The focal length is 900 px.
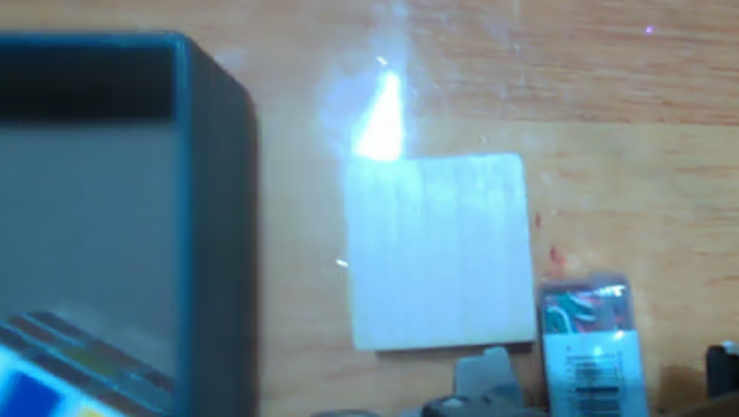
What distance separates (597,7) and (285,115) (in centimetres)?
10.7

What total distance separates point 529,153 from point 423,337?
8.0 cm

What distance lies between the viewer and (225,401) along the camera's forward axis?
0.840 feet

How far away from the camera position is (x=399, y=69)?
29.1cm

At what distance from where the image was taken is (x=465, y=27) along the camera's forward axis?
29.0cm

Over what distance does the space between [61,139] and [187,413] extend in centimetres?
11.5

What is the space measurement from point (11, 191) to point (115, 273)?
42mm

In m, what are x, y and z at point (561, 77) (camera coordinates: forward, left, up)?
(0.287, -0.062, 0.042)

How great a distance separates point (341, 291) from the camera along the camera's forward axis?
290 millimetres

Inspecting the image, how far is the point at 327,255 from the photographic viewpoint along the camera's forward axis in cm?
29.1

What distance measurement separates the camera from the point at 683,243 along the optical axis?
0.28 meters

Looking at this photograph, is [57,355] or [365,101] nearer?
[57,355]

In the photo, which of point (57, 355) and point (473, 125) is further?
point (473, 125)

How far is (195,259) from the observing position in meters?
0.23

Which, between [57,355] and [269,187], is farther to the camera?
[269,187]

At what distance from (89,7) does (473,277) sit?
156mm

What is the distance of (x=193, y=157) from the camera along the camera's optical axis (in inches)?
8.93

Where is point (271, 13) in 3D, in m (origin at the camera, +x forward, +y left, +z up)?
(0.295, 0.032, 0.063)

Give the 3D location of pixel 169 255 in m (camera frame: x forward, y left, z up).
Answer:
(0.292, 0.062, -0.015)

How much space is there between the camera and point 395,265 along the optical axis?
0.24 metres

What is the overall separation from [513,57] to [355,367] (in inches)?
4.37
